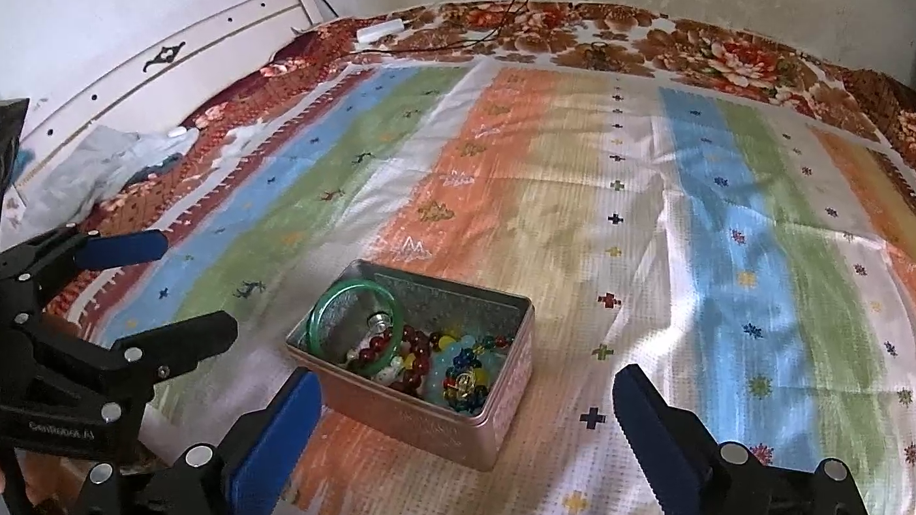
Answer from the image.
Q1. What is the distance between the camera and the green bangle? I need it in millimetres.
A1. 254 mm

